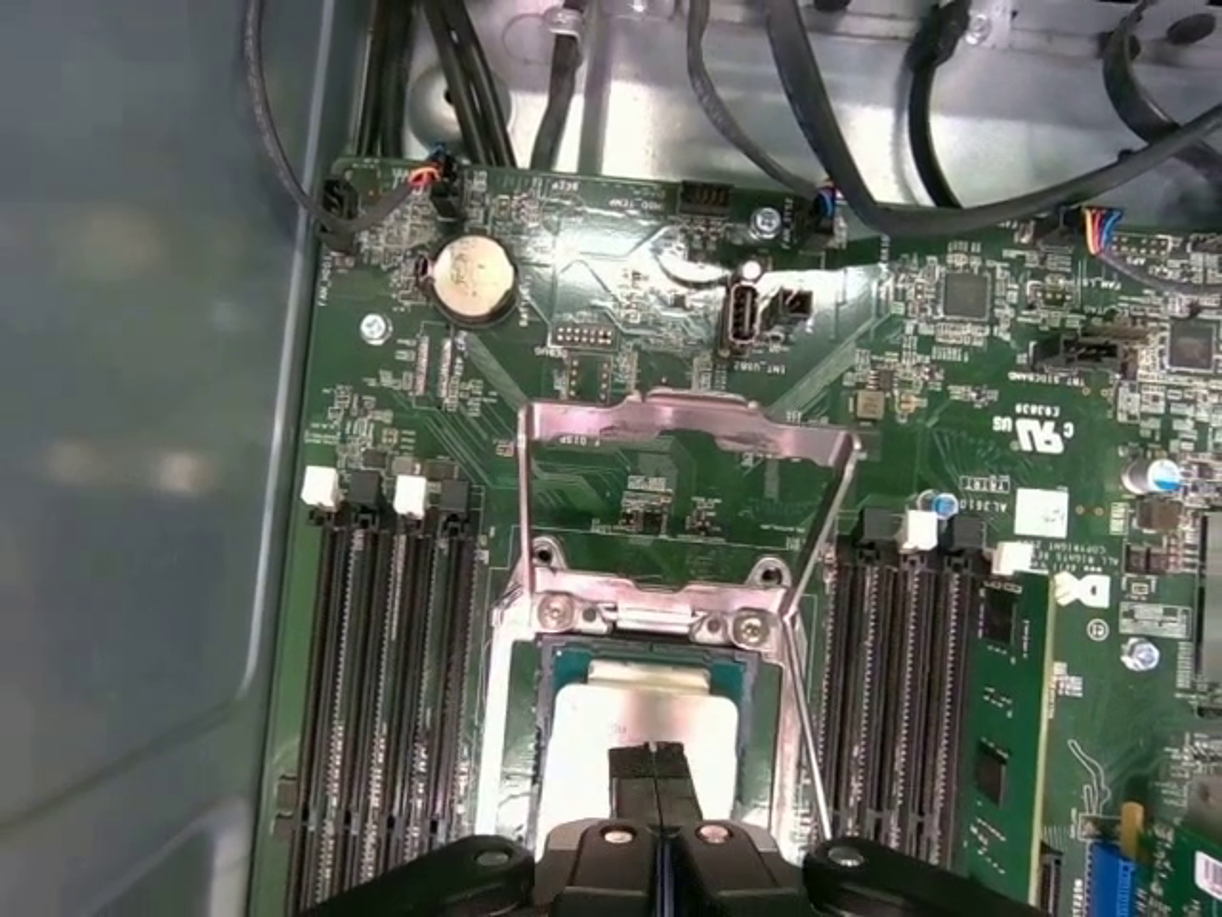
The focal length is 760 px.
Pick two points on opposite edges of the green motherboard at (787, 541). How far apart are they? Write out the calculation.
True size ≈ 22.5 cm
Edges: (291, 541), (1205, 541)
Size in the image = 1205 - 291 = 914 px
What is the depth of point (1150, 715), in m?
0.184
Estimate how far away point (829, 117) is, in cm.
14.4
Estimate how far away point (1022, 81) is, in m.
0.206
